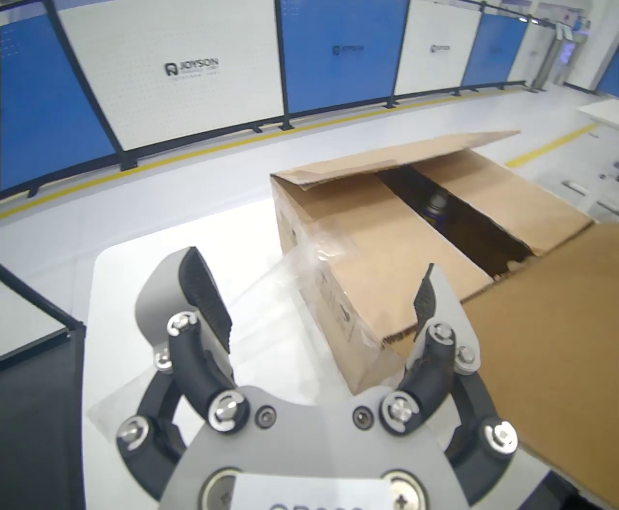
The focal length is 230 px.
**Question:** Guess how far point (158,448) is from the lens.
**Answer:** From where the picture was taken, point (158,448) is about 5.6 centimetres away.

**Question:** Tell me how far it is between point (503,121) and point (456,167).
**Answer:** A string stretched from point (503,121) to point (456,167) would measure 337.9 centimetres.

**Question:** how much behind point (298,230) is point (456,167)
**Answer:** How much farther point (456,167) is than point (298,230) from the camera: 8.4 centimetres.

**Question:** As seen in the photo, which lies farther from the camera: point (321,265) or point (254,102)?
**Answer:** Between point (321,265) and point (254,102), the object deeper in the scene is point (254,102).

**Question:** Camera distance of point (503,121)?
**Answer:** Point (503,121) appears at a camera distance of 258.2 centimetres.

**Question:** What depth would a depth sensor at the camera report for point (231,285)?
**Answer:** As far as I can tell, point (231,285) is 36.9 centimetres from the camera.

